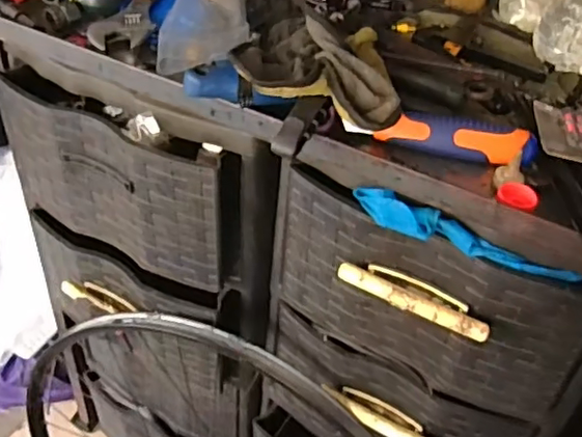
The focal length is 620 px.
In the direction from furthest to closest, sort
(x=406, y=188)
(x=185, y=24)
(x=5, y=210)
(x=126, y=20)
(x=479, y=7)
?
(x=5, y=210), (x=479, y=7), (x=126, y=20), (x=185, y=24), (x=406, y=188)

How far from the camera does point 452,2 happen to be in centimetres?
74.3

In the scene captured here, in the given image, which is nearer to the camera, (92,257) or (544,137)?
(544,137)

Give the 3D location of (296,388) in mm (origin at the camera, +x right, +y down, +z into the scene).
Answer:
(8, 182, 705)

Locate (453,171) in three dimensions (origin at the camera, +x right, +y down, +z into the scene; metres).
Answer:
(0.140, -0.042, 0.524)

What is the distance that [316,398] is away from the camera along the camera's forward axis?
0.701 metres

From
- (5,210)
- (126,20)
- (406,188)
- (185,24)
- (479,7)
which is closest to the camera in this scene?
(406,188)

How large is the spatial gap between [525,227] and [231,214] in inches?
12.76

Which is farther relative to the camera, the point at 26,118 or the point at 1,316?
the point at 1,316

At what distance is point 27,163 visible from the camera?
0.785 metres

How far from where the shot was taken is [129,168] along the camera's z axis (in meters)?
0.649

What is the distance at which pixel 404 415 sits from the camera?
70.0cm

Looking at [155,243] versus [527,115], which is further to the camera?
[155,243]

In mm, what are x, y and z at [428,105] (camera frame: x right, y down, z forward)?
(127, -105, 553)

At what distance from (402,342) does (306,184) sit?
19.3cm

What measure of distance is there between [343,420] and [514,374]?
201mm

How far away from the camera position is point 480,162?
528mm

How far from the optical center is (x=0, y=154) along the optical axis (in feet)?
3.117

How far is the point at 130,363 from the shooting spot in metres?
0.997

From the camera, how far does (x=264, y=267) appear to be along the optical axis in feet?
2.331

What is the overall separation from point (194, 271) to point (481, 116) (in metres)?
0.352

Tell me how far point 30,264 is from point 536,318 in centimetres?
83.0

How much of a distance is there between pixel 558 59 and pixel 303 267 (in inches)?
14.70
